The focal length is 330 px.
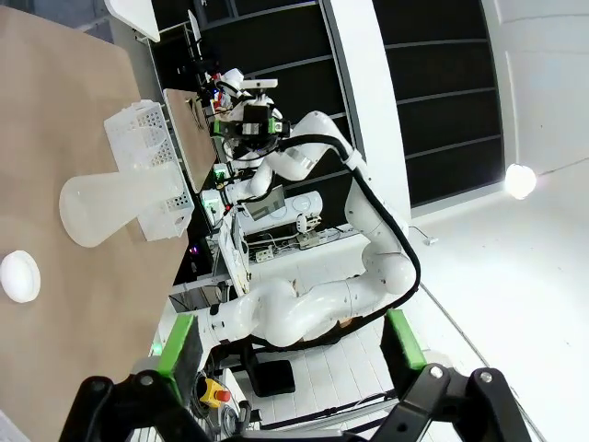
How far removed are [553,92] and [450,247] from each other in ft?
8.66

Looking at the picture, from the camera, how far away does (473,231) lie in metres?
4.09

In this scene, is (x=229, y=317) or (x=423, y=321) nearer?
(x=229, y=317)

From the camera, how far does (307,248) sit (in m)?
5.01

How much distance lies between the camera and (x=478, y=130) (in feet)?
14.70

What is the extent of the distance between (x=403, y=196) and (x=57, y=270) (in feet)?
15.70

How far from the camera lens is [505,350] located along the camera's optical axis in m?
2.39

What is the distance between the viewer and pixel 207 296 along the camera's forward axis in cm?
380.3

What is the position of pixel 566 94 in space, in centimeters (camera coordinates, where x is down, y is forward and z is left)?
(-172.1, 300.2, -354.6)

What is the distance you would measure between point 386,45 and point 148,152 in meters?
4.19

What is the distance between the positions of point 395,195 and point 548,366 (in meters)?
3.15

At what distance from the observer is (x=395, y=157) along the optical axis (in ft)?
14.48

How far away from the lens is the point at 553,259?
310.2 centimetres

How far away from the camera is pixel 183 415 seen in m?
0.08

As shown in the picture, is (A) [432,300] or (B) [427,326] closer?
(B) [427,326]

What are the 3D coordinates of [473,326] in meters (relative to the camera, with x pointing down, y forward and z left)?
(0.940, 2.754, -1.718)

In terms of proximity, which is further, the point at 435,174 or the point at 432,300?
the point at 435,174

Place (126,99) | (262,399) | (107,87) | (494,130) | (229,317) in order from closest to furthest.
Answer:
1. (107,87)
2. (126,99)
3. (229,317)
4. (262,399)
5. (494,130)

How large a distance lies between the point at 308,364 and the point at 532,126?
446.9 centimetres

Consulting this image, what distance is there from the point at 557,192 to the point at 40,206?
571.7 cm

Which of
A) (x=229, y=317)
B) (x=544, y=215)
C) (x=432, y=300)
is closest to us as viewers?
(x=229, y=317)

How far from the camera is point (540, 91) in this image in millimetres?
3443

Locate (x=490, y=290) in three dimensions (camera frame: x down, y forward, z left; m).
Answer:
(0.670, 3.070, -2.107)
